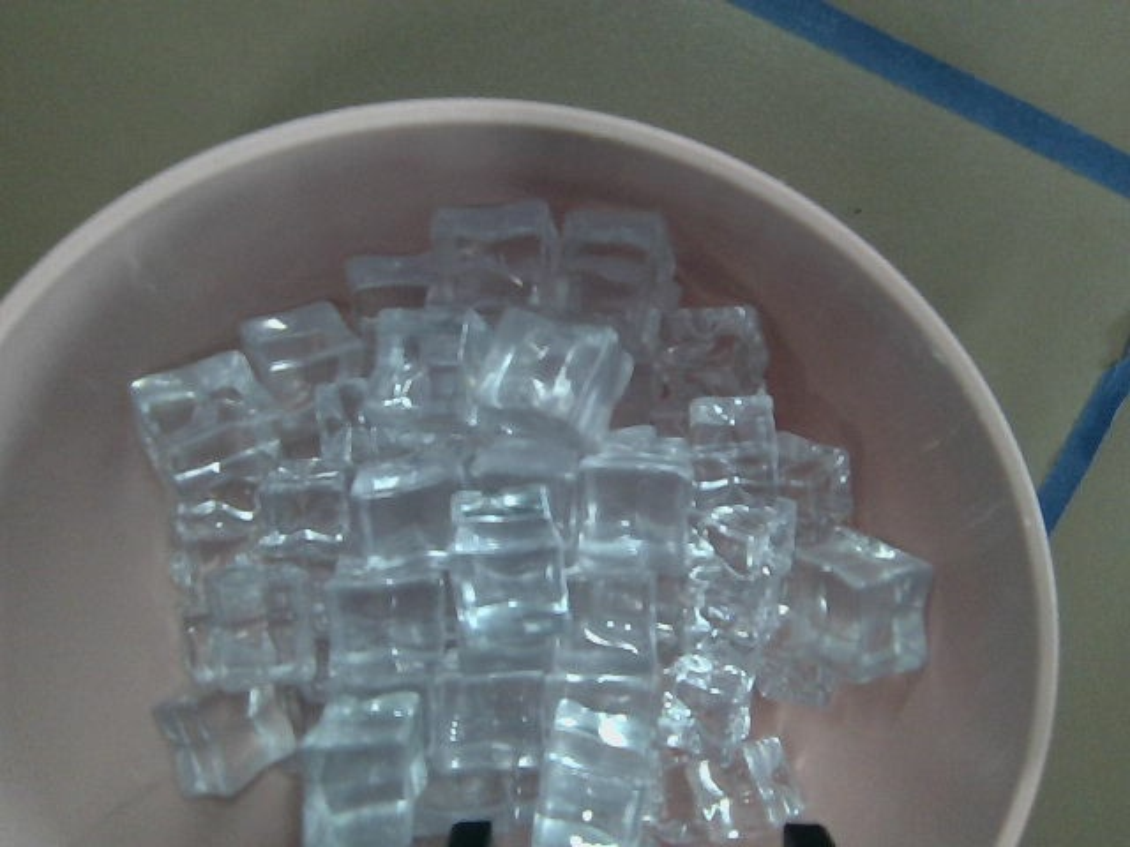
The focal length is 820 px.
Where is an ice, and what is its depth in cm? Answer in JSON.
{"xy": [225, 740], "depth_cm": 19.4}
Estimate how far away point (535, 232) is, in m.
0.161
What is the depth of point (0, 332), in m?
0.126
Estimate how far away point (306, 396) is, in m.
0.180
